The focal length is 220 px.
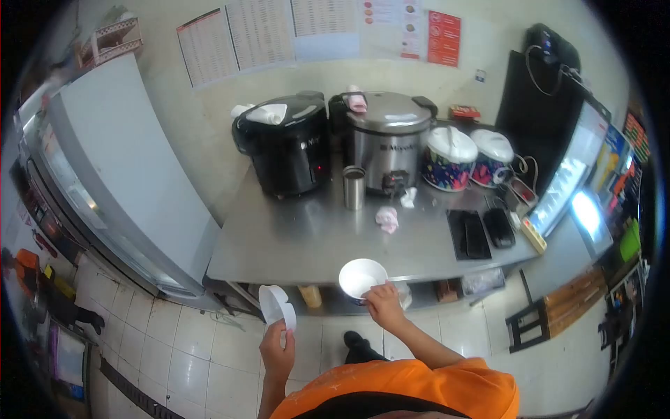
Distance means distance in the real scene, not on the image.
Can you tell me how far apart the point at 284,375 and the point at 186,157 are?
134.0 centimetres

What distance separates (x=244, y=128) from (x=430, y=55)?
0.91m

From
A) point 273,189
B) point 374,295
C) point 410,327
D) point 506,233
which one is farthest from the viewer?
point 273,189

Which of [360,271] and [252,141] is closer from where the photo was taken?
[360,271]

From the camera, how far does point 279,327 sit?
0.37 metres

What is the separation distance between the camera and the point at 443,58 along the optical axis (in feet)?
2.47

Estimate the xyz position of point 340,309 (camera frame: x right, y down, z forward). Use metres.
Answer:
(0.082, 0.603, 1.228)

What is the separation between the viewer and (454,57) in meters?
0.74

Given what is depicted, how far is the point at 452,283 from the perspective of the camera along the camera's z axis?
0.98 metres

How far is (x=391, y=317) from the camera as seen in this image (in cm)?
41.9

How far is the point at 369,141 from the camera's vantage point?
0.79 meters

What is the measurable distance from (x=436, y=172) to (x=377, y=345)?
3.463 ft

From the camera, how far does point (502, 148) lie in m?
0.75

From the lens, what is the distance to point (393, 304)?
0.45 m

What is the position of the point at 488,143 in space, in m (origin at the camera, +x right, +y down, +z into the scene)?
(0.747, -0.311, 0.752)

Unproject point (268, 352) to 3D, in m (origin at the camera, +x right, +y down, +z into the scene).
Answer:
(-0.111, 0.270, 0.339)

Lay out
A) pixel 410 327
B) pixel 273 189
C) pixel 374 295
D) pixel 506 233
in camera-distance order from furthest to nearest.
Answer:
pixel 273 189, pixel 506 233, pixel 374 295, pixel 410 327

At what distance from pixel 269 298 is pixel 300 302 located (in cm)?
90.2

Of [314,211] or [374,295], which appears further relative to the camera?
[314,211]

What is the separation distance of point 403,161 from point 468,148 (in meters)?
0.31

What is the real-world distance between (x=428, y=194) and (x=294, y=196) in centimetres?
63.3

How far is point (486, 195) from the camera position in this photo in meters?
0.84

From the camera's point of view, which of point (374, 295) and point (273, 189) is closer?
point (374, 295)
